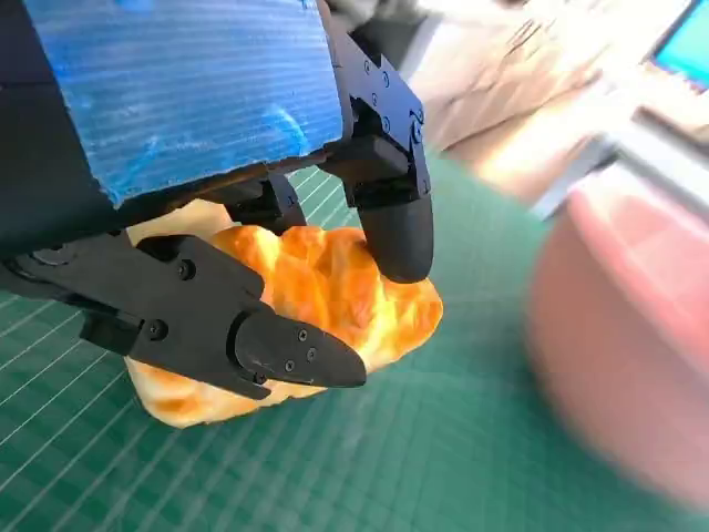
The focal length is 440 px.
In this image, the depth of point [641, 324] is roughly 16.2cm.
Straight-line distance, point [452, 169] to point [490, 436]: 28.6cm.
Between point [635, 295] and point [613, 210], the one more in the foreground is point [635, 295].
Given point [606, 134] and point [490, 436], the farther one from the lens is point [606, 134].
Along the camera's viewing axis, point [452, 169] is 42.9cm out.
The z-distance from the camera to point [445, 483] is 18.0cm.
